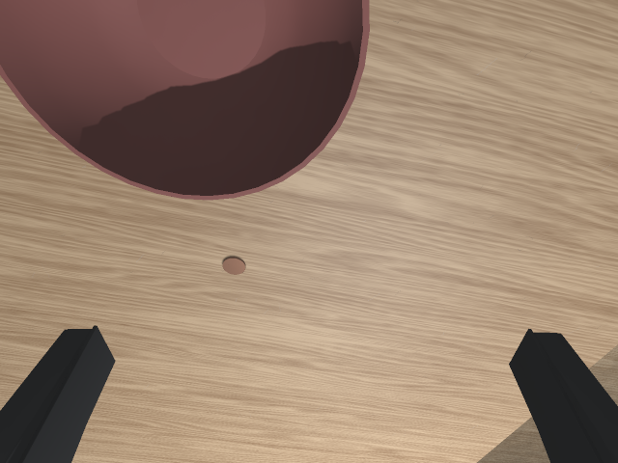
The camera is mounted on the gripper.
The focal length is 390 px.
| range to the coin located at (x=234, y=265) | 34.7 cm. |
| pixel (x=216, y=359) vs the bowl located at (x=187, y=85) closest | The bowl located at (x=187, y=85). |
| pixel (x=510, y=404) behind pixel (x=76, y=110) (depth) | 27.8 cm. |
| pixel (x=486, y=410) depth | 50.5 cm. |
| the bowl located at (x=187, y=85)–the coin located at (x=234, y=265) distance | 16.0 cm. |
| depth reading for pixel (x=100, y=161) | 21.8 cm. |
